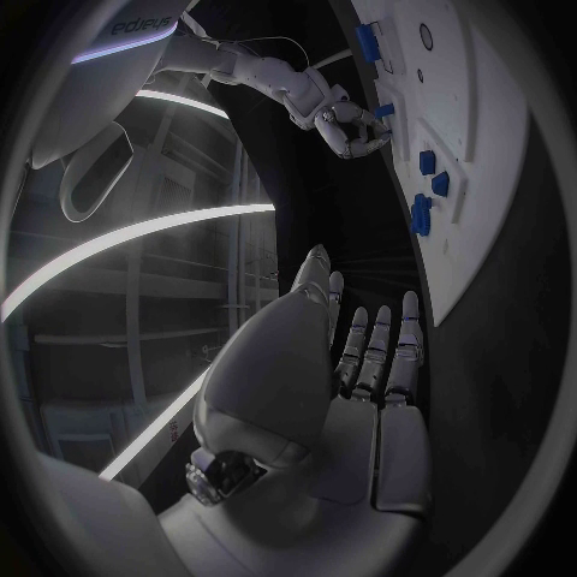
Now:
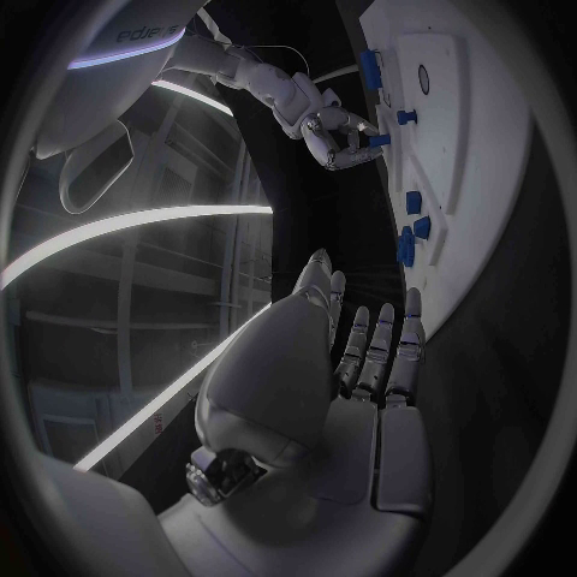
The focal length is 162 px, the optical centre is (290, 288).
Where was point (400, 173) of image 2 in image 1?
[407, 142]
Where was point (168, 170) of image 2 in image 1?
[167, 179]
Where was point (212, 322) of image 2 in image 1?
[221, 325]
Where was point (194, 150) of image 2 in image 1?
[191, 157]
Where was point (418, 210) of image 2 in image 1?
[433, 170]
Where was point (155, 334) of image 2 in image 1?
[165, 343]
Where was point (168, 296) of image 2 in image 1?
[176, 304]
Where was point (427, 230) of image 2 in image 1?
[446, 185]
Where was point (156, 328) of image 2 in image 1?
[166, 337]
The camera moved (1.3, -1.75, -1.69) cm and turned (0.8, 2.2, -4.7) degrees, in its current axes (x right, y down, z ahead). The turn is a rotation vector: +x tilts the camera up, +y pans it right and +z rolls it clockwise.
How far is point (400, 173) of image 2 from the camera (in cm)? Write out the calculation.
Match in image 1: (407, 142)
Lens distortion: too large to triangulate
Depth ≈ 20.7 cm
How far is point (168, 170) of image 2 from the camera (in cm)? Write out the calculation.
Match in image 1: (167, 179)
Lens distortion: too large to triangulate
Depth ≈ 181.3 cm
